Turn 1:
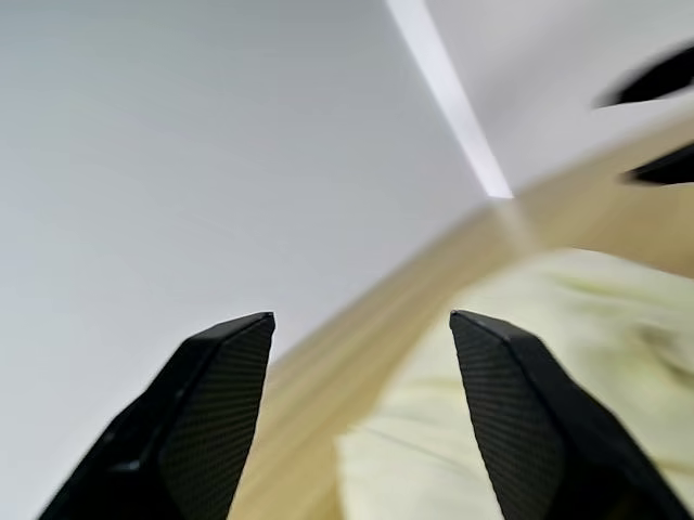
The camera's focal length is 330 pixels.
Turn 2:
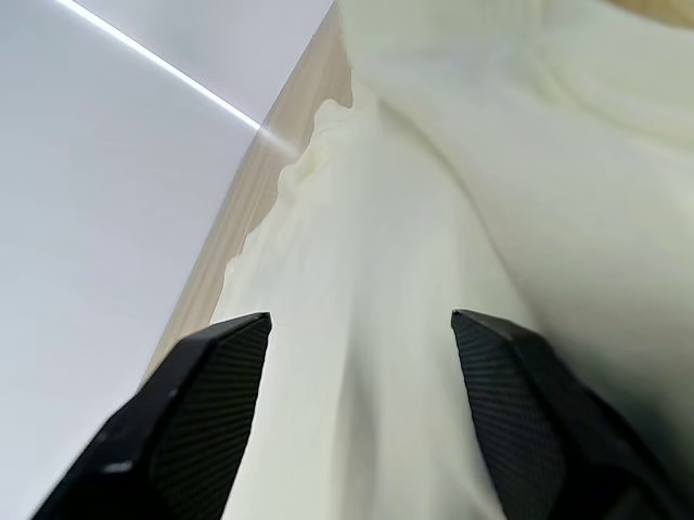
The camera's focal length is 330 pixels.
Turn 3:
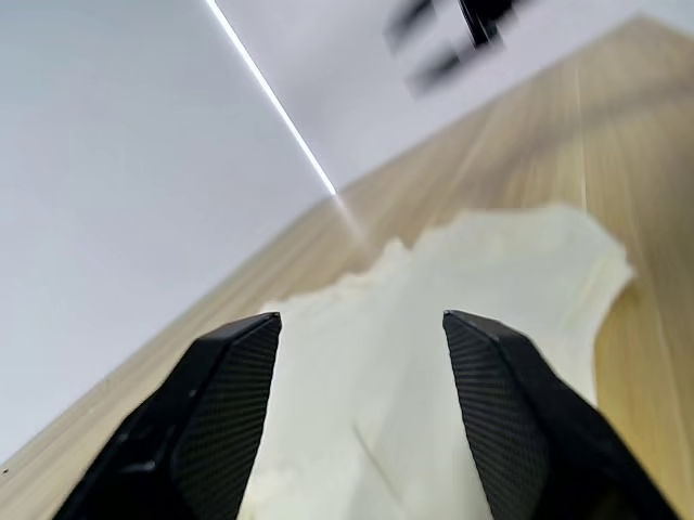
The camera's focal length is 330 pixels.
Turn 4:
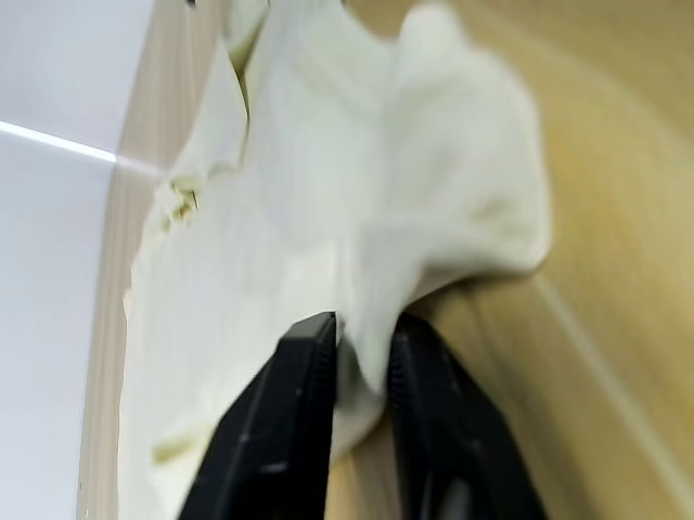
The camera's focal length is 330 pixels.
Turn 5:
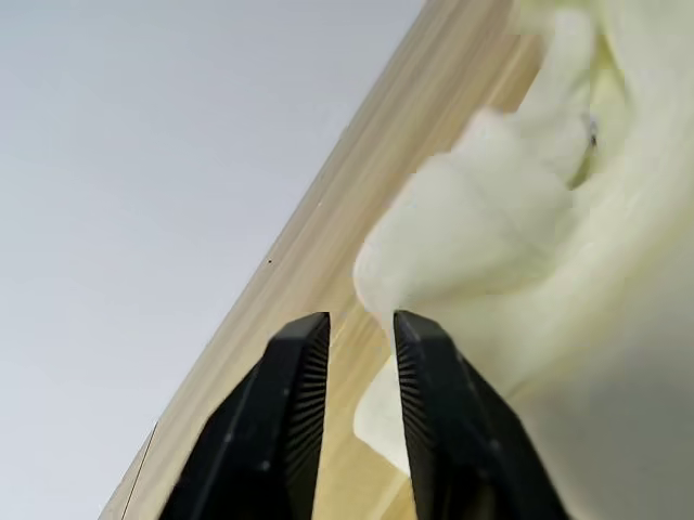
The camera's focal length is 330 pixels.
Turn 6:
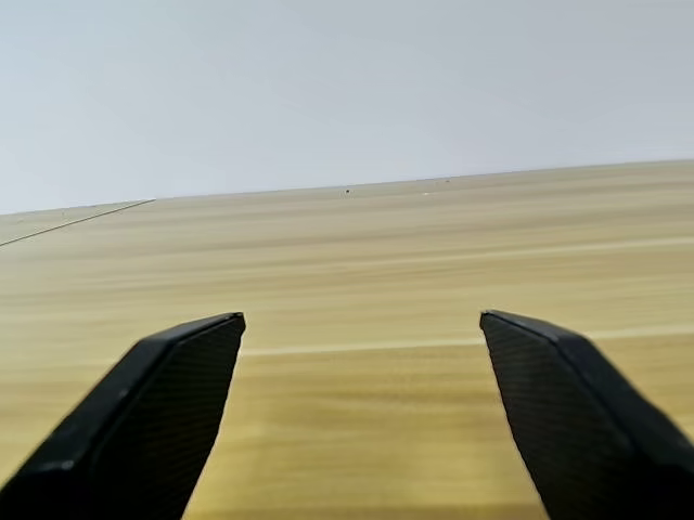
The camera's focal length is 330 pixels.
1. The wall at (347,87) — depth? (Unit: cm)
47.2 centimeters.
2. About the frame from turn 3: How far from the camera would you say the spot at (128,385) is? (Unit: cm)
50.4 centimeters.
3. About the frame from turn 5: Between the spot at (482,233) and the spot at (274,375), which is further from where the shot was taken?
The spot at (482,233).
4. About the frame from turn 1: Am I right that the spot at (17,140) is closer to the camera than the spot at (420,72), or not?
Yes.
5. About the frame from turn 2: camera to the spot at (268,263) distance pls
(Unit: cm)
33.3 centimeters.
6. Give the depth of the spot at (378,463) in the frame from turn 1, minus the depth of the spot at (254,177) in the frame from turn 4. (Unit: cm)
7.4 centimeters.
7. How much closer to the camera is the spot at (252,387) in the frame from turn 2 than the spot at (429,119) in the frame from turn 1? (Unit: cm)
77.7 centimeters.
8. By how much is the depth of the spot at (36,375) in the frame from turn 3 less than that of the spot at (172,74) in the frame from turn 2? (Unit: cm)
23.2 centimeters.
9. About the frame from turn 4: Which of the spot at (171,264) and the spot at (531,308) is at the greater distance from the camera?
The spot at (171,264).
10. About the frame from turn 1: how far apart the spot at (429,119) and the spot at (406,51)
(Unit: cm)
18.1 centimeters.
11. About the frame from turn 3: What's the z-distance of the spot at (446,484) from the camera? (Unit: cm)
16.2 centimeters.
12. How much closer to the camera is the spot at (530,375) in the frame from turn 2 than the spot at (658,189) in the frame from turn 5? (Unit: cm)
5.7 centimeters.
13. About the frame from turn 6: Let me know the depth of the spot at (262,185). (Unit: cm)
54.4 centimeters.
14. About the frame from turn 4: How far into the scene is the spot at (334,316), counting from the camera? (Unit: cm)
8.3 centimeters.
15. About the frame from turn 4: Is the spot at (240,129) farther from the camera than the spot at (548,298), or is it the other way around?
The spot at (240,129).
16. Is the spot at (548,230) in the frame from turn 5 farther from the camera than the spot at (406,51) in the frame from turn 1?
No.
